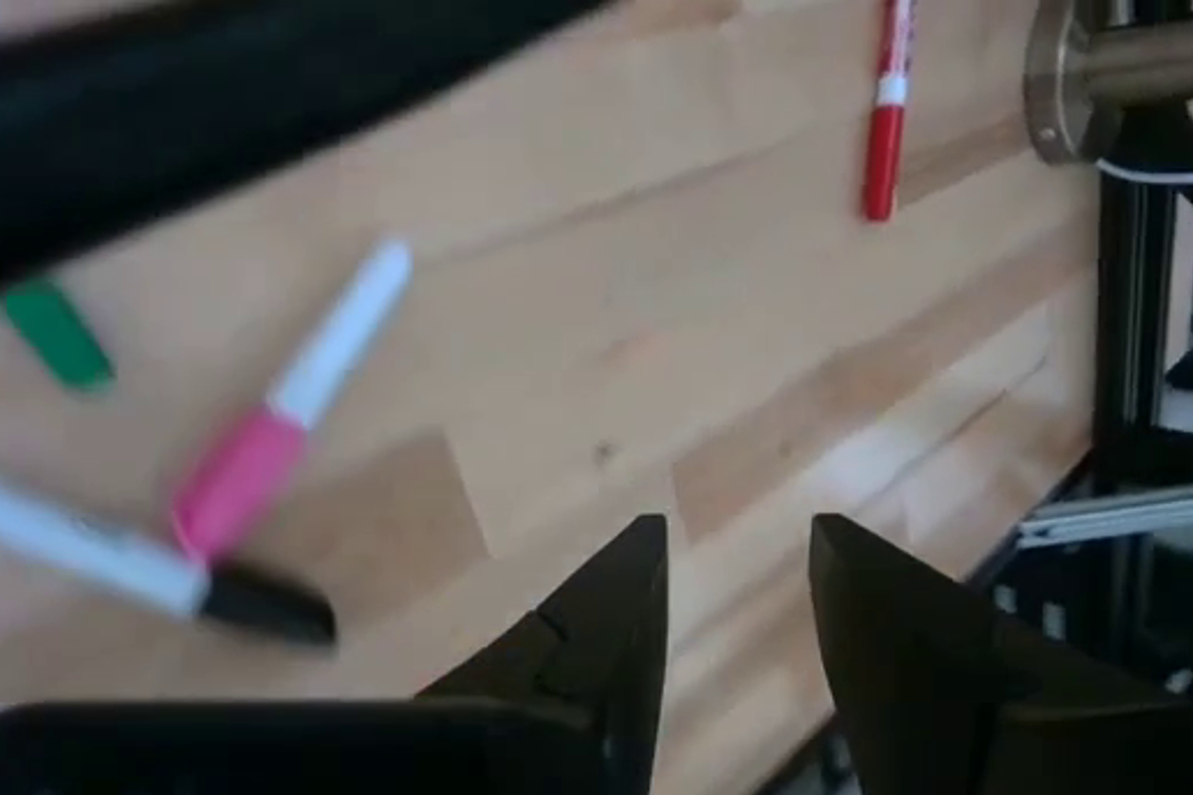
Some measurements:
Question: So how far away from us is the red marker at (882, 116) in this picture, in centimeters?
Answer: Around 30.3 cm

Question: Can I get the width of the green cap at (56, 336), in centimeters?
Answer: Around 1.1 cm

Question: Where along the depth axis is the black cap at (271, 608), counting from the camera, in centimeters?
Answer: Around 18.3 cm

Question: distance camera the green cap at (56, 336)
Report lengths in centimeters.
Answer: Around 14.9 cm

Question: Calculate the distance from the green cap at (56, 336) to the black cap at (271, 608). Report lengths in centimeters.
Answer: Around 7.6 cm

